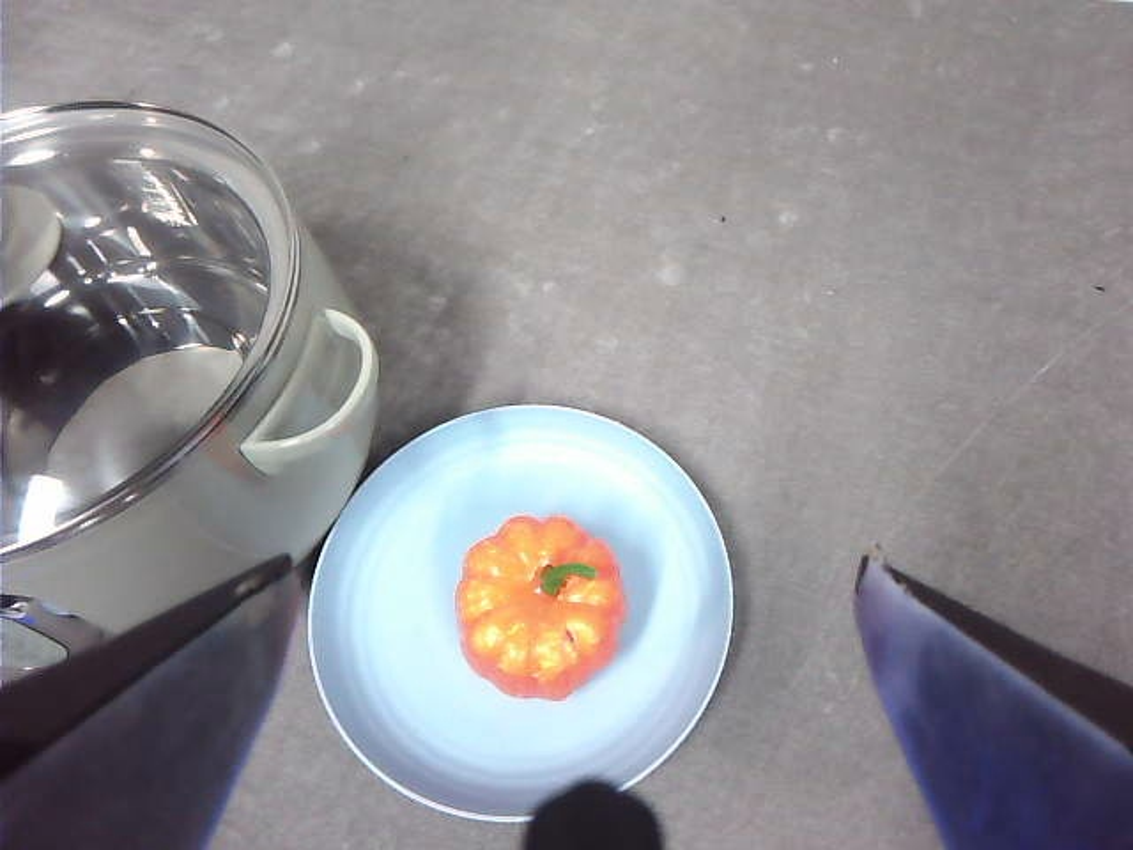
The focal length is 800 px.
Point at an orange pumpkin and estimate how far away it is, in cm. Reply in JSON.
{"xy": [540, 601], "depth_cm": 34.2}
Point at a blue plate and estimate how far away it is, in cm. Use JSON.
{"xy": [473, 751], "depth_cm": 36.5}
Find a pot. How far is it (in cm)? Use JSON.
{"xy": [190, 363], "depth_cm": 46.8}
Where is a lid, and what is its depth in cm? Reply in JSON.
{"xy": [147, 248], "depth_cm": 42.7}
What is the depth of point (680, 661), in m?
0.379
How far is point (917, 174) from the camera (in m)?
0.524
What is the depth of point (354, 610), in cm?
39.5
